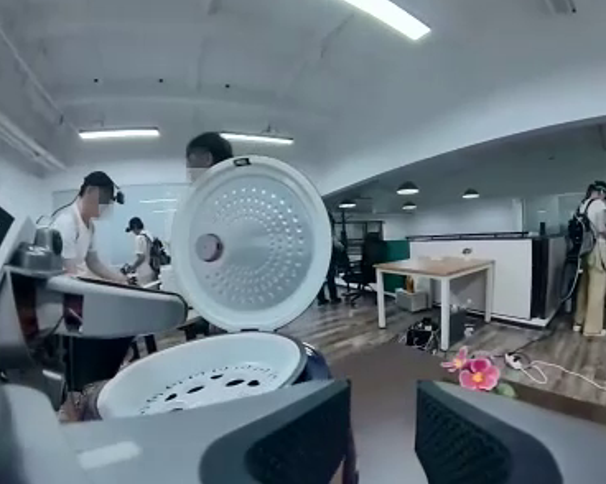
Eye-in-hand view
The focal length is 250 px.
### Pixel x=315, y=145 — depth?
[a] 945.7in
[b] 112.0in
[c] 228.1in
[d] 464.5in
c

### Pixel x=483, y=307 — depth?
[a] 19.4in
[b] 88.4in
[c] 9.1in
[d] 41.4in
b

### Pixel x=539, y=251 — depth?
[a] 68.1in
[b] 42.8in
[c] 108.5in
a

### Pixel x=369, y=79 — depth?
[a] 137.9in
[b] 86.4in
a

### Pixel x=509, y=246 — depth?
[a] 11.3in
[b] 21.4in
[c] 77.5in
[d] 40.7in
c

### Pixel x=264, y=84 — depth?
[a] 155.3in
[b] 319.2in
a

